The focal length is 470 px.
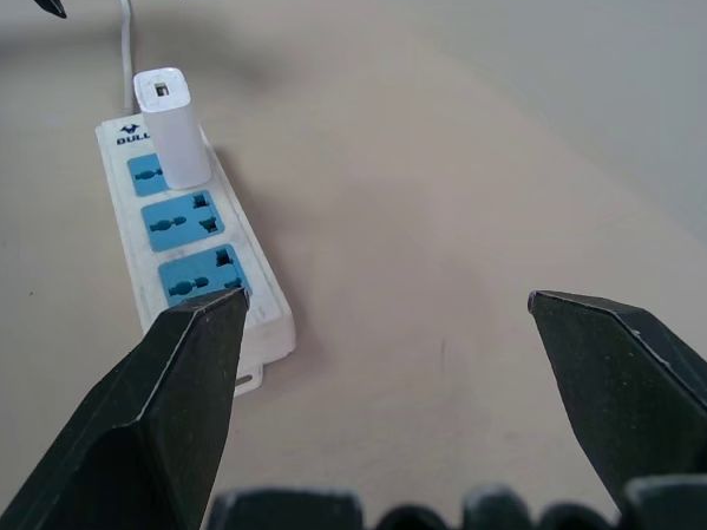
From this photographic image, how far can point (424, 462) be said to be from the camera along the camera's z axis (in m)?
0.194

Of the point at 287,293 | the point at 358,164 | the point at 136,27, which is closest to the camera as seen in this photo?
the point at 287,293

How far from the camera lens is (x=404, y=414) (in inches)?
8.16

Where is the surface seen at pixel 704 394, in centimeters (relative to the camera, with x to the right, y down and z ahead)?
(4.6, 1.7, 6.0)

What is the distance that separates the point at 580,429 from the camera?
0.279 ft

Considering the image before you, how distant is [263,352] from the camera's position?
0.698 ft

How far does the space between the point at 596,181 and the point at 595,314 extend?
275mm

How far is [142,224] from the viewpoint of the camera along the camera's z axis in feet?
0.760

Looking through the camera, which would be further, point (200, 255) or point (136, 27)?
point (136, 27)

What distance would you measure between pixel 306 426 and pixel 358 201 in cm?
14.8

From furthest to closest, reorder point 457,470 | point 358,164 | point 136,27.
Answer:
point 136,27 > point 358,164 > point 457,470

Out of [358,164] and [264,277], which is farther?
[358,164]

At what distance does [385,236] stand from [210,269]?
10.7 centimetres

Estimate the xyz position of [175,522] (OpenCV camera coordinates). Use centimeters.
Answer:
(-2.5, 3.6, 6.4)

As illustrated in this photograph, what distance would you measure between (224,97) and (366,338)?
9.55 inches

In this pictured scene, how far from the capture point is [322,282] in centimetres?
25.4

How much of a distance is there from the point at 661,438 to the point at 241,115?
345mm

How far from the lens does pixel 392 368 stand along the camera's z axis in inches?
8.73

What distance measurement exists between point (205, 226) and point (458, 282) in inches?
5.47

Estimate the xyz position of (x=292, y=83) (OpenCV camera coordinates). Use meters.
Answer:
(-0.051, -0.152, 0.386)

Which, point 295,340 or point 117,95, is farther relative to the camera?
point 117,95

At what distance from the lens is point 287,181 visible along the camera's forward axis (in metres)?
0.307

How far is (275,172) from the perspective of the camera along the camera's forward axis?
12.26 inches
